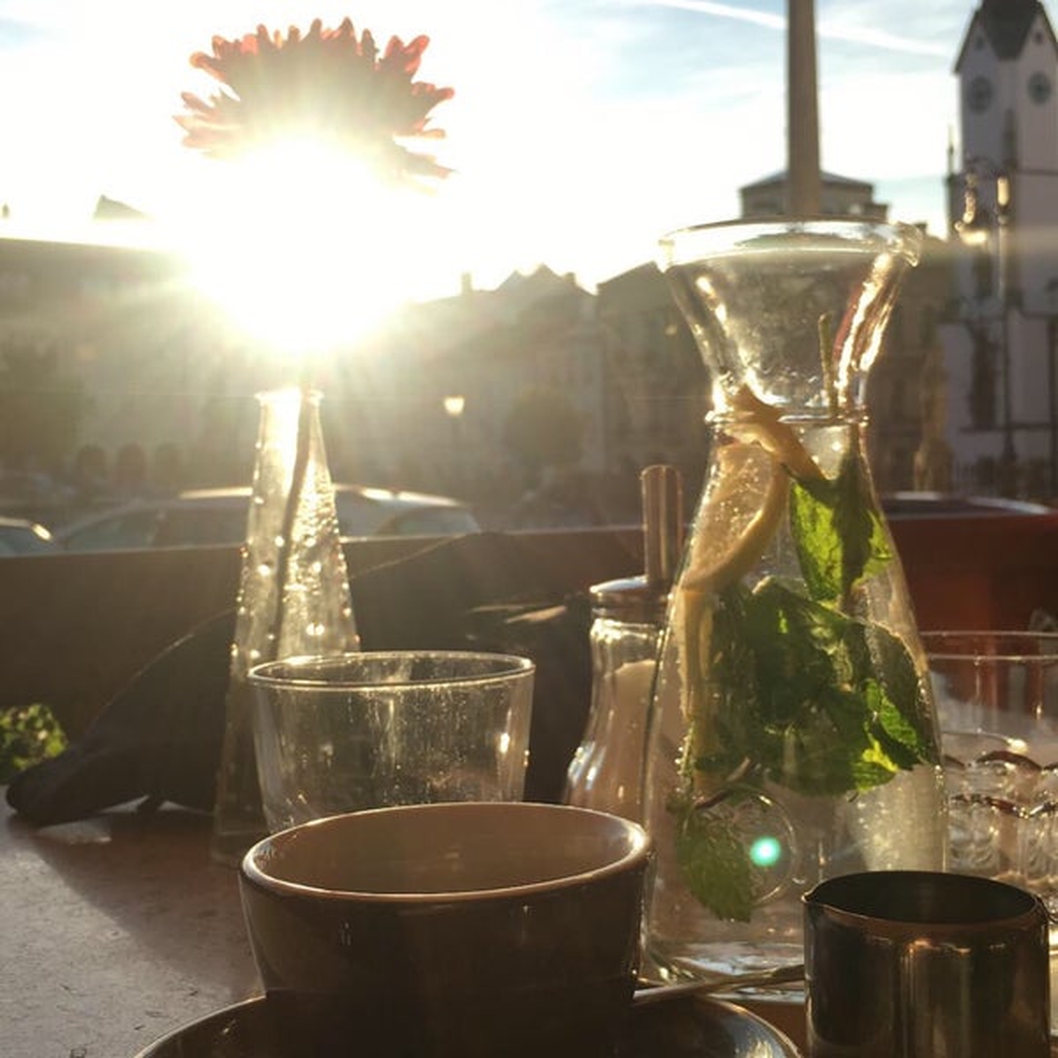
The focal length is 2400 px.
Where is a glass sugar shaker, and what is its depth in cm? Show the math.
Position in the image: (626, 660)
Endpoints: (598, 808), (665, 466)
Span in pixels = sqrt((665 - 598)^2 + (808 - 466)^2) = 349 px
Real span: about 12.7 cm
Distance from the camera = focal length * real span / span in pixels = 2400 * 12.7 / 349 = 87.3 cm
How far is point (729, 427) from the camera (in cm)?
76.7
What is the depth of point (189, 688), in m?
1.12
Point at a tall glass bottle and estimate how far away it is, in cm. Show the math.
Position in the image: (787, 607)
Endpoints: (771, 961), (803, 221)
Span in pixels = sqrt((803 - 771)^2 + (961 - 221)^2) = 741 px
Real span: about 23.2 cm
Distance from the camera = focal length * real span / span in pixels = 2400 * 23.2 / 741 = 75.1 cm
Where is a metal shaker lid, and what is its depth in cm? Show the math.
Position in the image: (656, 554)
Endpoints: (628, 623), (674, 468)
Span in pixels = sqrt((674 - 628)^2 + (623 - 468)^2) = 162 px
Real span: about 5.8 cm
Distance from the camera = focal length * real span / span in pixels = 2400 * 5.8 / 162 = 85.9 cm
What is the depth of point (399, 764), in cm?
75.7
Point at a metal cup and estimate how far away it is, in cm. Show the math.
Position in the image: (924, 967)
Endpoints: (804, 958), (1048, 977)
Span in pixels = sqrt((1048 - 804)^2 + (977 - 958)^2) = 245 px
Real span: about 6.2 cm
Distance from the camera = focal length * real span / span in pixels = 2400 * 6.2 / 245 = 60.7 cm
